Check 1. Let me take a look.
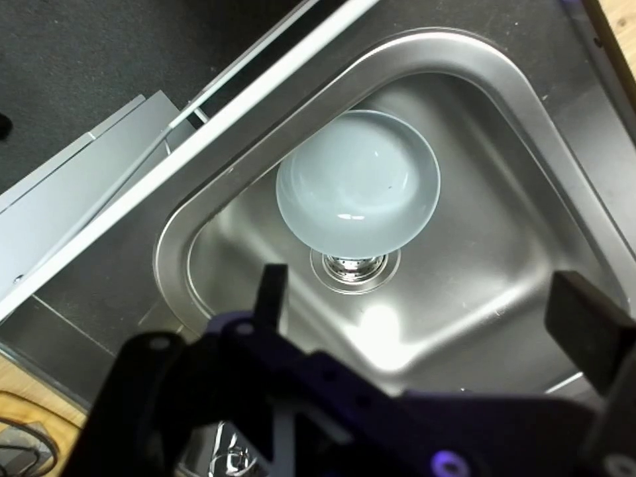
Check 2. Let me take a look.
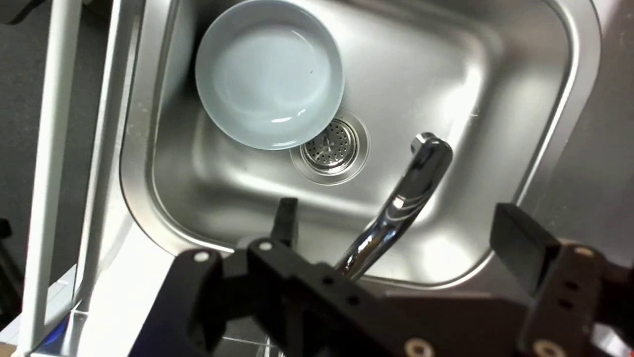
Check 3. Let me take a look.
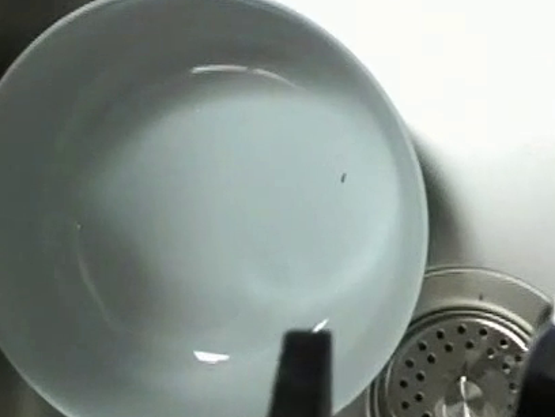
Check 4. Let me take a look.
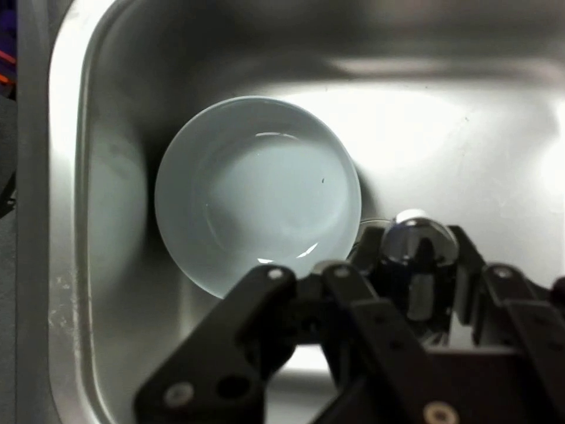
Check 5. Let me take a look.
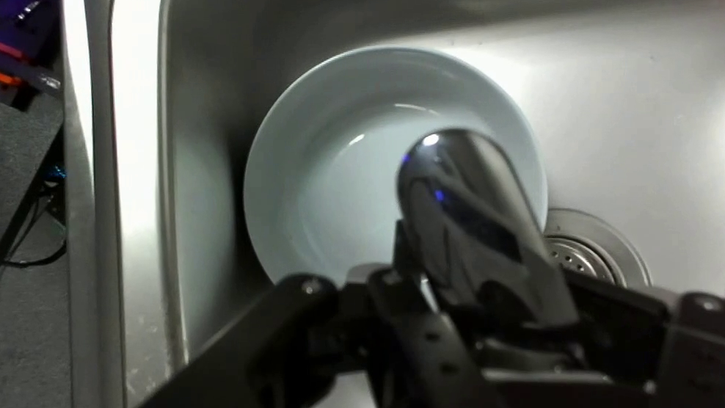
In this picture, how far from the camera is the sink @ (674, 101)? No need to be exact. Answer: 38 centimetres
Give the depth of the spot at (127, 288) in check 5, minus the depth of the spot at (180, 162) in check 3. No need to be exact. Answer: -20 centimetres
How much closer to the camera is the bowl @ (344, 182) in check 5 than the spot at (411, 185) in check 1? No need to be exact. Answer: 19 centimetres
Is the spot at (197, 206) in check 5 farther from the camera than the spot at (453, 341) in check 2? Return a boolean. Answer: true
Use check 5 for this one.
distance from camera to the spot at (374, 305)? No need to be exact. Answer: 12 centimetres
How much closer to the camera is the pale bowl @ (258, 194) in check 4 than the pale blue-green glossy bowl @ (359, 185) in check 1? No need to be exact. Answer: 16 centimetres
